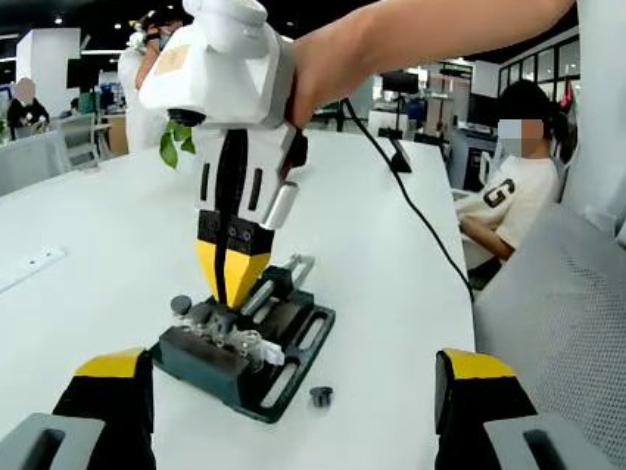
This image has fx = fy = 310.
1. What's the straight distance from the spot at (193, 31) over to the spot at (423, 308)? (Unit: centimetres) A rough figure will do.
36
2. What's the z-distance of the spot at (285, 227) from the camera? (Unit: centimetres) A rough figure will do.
54
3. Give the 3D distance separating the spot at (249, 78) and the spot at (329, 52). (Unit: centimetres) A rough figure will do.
6
